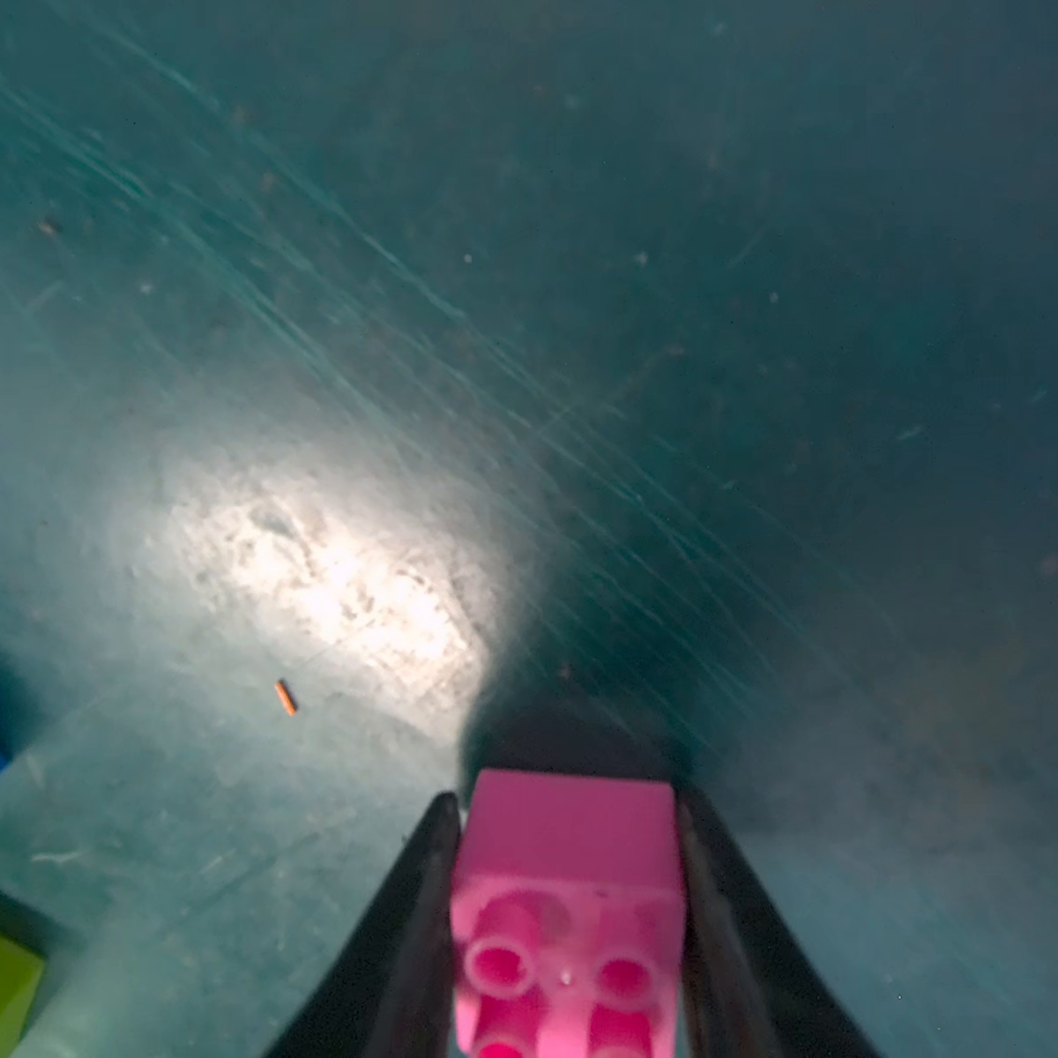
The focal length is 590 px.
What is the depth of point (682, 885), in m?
0.078
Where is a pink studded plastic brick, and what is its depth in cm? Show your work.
Location: (565, 890)
Edges: (450, 913), (684, 913)
Size in the image = 684 - 450 = 234 px
True size ≈ 2.9 cm
Depth = focal length × true size / size in the image = 590 × 2.9 / 234 = 7.3 cm
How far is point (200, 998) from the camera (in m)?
0.122
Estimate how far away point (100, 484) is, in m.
0.092
